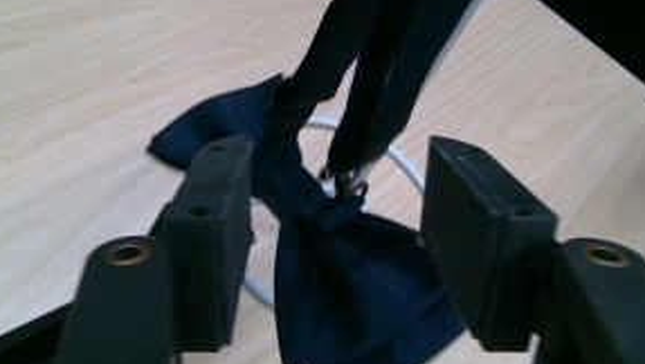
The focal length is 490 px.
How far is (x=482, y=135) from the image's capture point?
14.30 inches

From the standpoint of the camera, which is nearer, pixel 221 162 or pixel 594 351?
pixel 594 351

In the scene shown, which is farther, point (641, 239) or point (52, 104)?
point (641, 239)

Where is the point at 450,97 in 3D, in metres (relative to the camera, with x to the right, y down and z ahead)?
(0.097, -0.064, 0.375)

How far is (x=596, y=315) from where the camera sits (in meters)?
0.063

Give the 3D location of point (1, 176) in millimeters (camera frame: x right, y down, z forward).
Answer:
(-158, -3, 234)

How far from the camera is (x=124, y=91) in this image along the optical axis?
28.5cm

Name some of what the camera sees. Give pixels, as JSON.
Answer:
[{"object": "doubled strap", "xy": [394, 43]}, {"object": "bow tie", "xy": [342, 279]}]

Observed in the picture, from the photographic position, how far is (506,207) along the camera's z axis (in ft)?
0.267

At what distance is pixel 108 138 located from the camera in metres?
0.265

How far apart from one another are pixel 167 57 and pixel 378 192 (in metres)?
0.160

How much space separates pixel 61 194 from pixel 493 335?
223 mm

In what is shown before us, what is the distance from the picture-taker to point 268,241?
259 millimetres

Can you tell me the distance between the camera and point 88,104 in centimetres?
27.3

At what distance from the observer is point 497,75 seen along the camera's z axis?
0.413 m

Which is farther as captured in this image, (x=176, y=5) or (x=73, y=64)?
(x=176, y=5)

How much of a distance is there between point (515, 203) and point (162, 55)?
27.8 cm
